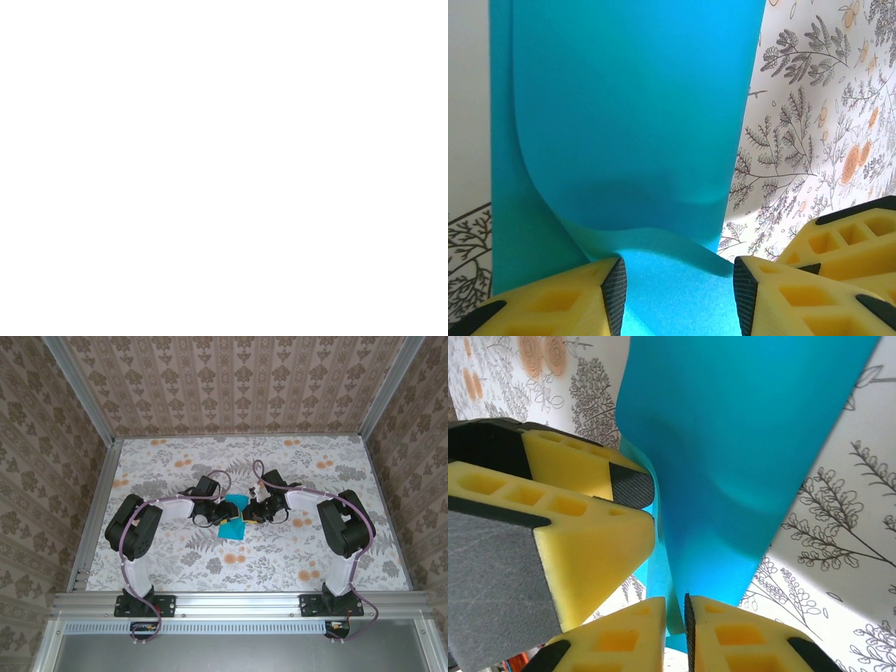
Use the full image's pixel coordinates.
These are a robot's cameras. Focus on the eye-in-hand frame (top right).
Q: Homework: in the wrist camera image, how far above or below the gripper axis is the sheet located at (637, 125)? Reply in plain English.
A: That's 4.6 centimeters up, gripper frame.
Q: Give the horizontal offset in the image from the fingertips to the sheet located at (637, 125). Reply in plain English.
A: 1.4 centimeters left or so.
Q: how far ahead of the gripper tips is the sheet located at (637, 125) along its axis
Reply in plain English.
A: Roughly 1.7 centimeters.
